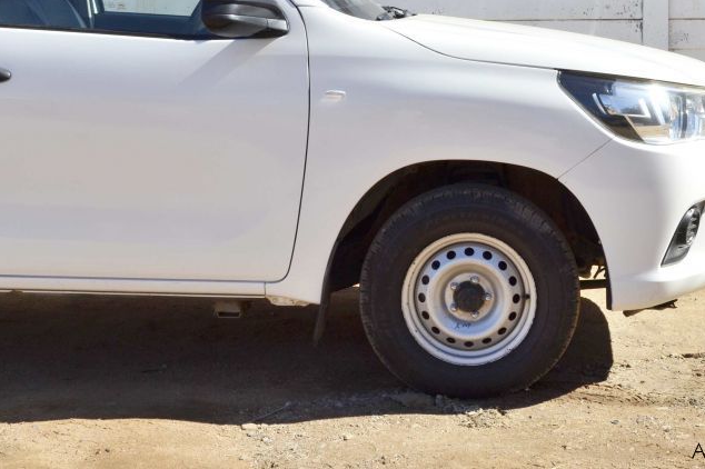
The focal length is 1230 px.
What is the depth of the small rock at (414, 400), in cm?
461.7
